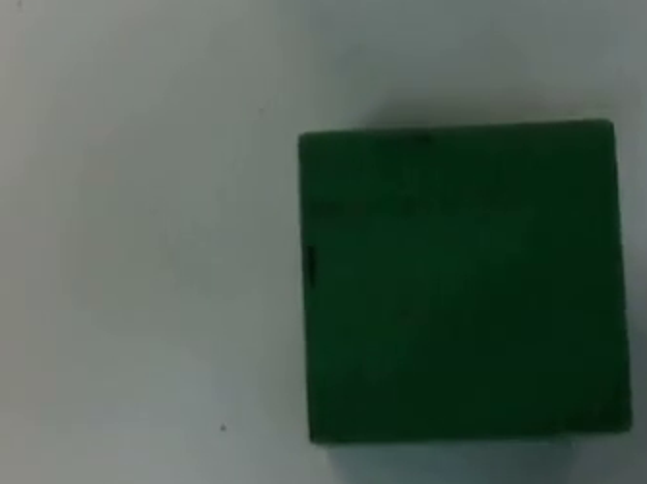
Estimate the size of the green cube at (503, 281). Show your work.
True size: about 4.8 cm
Edge pixels: (305, 290), (622, 276)
Apparent size = sqrt((622 - 305)^2 + (290 - 276)^2) = 317 px
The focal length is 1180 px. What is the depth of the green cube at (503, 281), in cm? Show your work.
Depth = focal length * true size / apparent size = 1180 * 4.8 / 317 = 17.9 cm
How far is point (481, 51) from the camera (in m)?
0.232
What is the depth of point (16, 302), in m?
0.229
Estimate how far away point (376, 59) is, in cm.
23.2
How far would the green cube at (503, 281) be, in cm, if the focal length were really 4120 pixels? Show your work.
Depth = focal length * true size / apparent size = 4120 * 4.8 / 317 = 62.4 cm
